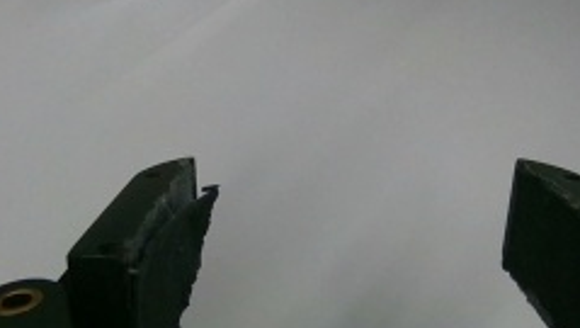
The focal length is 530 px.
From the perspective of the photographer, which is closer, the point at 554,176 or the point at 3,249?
the point at 554,176

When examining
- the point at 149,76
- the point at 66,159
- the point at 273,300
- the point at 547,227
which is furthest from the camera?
the point at 149,76

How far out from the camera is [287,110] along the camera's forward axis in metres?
0.225

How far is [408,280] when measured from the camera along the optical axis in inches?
7.12

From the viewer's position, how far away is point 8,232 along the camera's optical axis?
0.643 ft

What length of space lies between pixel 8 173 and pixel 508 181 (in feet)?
0.643

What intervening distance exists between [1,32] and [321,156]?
6.64 inches

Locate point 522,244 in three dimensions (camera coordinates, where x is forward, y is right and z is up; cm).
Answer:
(9.5, 4.3, -1.5)

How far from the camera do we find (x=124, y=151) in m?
0.215

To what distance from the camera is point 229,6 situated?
0.263m

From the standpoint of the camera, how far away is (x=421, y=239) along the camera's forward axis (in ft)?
0.621

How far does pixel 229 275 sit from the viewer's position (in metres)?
0.184

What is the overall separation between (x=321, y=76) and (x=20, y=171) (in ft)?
0.425

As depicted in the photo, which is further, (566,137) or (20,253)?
(566,137)

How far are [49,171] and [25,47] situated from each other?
0.076m

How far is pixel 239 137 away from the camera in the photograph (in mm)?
218

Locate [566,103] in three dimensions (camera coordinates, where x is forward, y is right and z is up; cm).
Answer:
(22.4, 12.0, 2.6)

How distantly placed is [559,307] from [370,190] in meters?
0.119

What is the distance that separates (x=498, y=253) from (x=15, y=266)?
0.171m

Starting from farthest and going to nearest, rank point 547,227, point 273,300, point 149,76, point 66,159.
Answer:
point 149,76
point 66,159
point 273,300
point 547,227

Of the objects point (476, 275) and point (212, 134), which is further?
point (212, 134)

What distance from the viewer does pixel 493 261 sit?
184 millimetres

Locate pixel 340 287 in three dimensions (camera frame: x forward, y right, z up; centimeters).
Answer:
(18.0, 1.8, -4.2)
